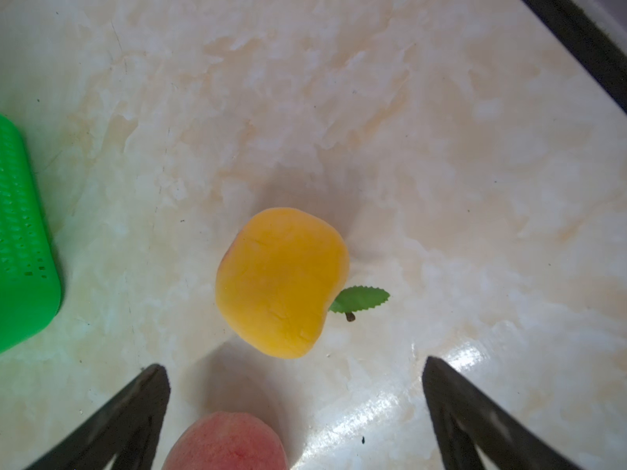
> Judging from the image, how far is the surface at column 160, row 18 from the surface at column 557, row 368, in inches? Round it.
15 inches
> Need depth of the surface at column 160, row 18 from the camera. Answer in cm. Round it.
22 centimetres
